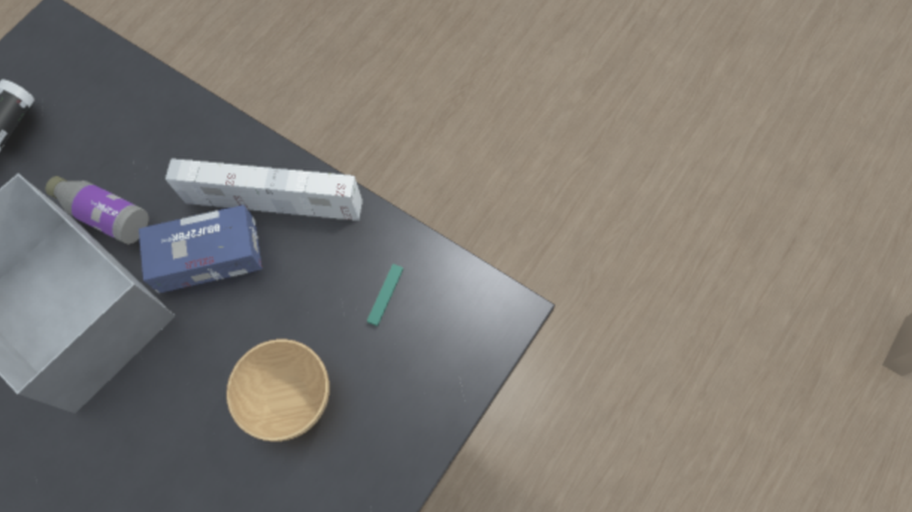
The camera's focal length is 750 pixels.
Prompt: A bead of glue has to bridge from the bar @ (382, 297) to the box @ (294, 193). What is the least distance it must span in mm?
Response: 88 mm

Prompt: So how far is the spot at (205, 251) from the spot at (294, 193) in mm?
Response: 144 mm

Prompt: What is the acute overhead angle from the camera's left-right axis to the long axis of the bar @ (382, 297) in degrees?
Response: 68 deg

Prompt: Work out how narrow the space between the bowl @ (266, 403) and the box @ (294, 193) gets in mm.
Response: 200 mm

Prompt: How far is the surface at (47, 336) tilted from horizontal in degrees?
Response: 0 deg

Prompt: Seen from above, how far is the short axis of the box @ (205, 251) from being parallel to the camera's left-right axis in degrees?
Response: 80 deg

